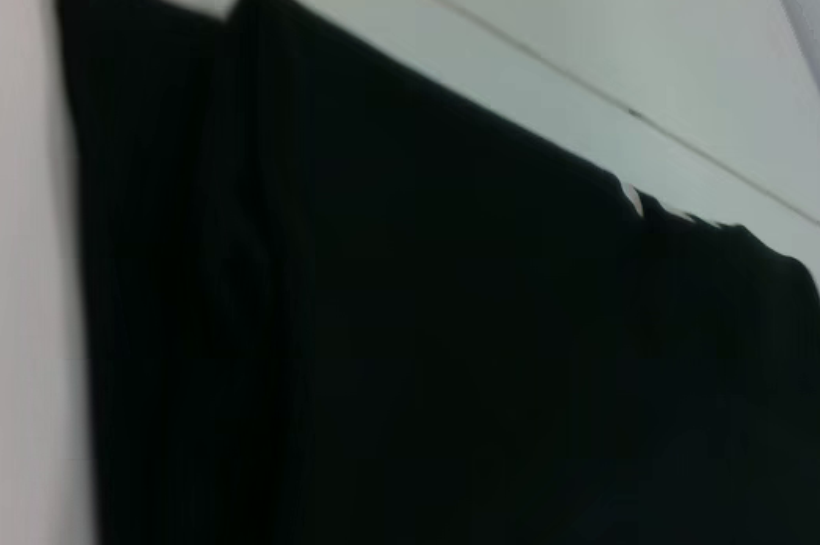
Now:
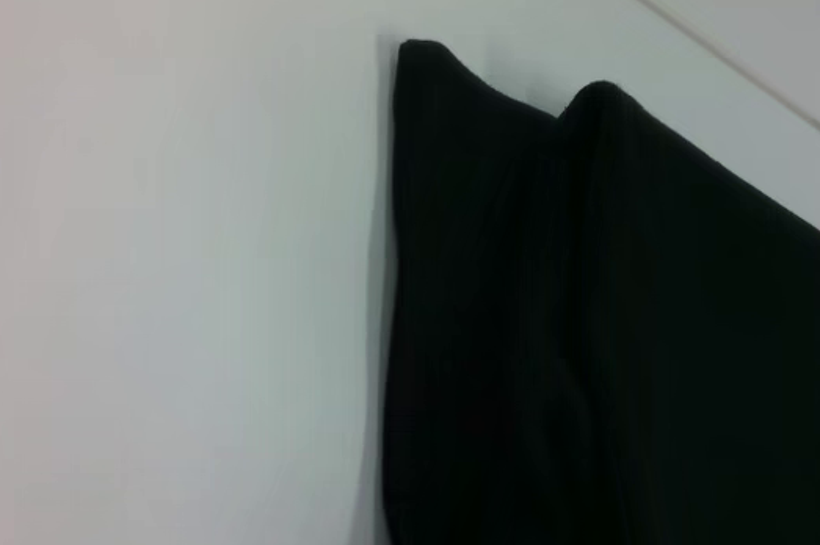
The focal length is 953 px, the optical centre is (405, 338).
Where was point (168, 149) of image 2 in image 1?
out of view
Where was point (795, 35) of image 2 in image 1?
out of view
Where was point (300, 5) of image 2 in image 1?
out of view
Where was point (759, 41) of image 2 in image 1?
out of view
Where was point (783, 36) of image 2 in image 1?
out of view
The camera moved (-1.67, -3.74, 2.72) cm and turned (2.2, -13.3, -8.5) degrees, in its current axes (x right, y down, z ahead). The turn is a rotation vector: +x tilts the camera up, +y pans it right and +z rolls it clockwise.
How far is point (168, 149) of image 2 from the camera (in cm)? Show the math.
Same point in image 1: out of view, so can't triangulate
Depth ~ 20.7 cm
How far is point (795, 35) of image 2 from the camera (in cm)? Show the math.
Same point in image 1: out of view, so can't triangulate
Depth ~ 43.0 cm
